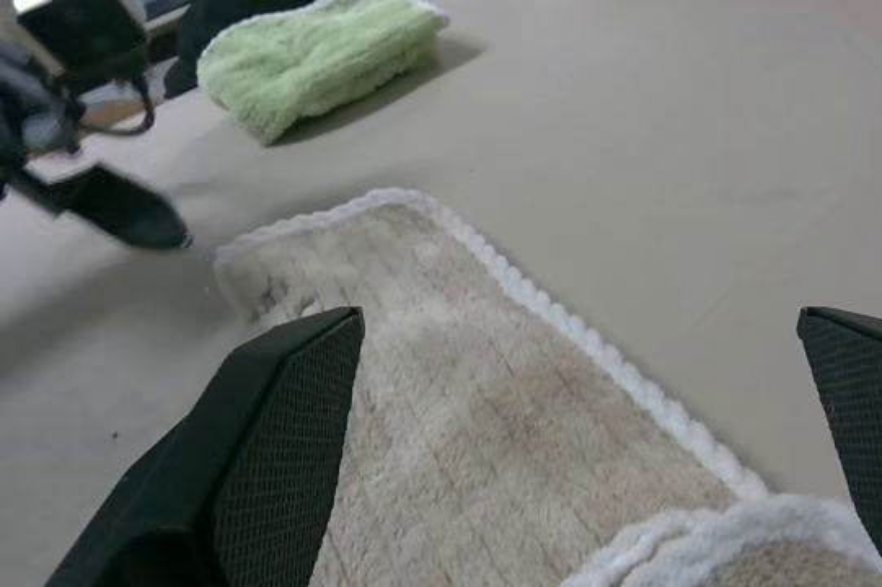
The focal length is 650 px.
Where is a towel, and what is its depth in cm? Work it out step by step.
Location: (277, 69)
Edge pixels: (217, 102), (417, 0)
Apparent size = √((417 − 217)² + (102 − 0)²) = 225 px
Actual size ≈ 16.2 cm
Distance = focal length × actual size / apparent size = 650 × 16.2 / 225 = 46.8 cm
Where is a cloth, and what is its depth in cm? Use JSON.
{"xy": [533, 501], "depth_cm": 16.7}
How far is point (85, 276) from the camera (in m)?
0.325
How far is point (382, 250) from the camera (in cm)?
28.0
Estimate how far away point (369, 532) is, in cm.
17.3
